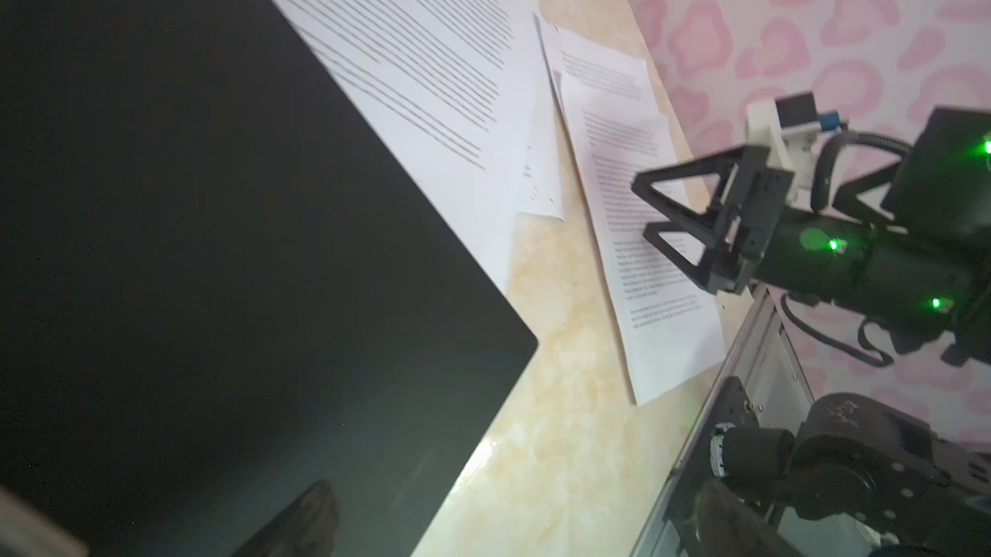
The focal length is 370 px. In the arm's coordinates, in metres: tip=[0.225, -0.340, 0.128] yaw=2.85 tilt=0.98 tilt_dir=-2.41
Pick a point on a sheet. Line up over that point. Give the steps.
Sheet: pixel (662, 339)
Going straight down, the gripper lands at: (362, 467)
Offset right in the image ≈ 0.284 m
Offset up in the image ≈ 0.094 m
Image right, in the arm's axes = (cos(yaw), sin(yaw)) = (cos(2.85), sin(2.85)) = (-0.958, 0.287)
Image up, in the arm's axes = (-sin(yaw), cos(yaw)) = (-0.287, -0.958)
Move = offset right * image right + offset up * image up = 0.284 * (-0.958, 0.287) + 0.094 * (-0.287, -0.958) = (-0.299, -0.009) m
Goal = tip + move = (0.225, -0.340) + (-0.299, -0.009) = (-0.074, -0.349) m
Distance to move = sqrt((-0.299)^2 + (-0.009)^2) = 0.299 m
Lined up already (within 0.02 m)? 0.299 >= 0.02, so no
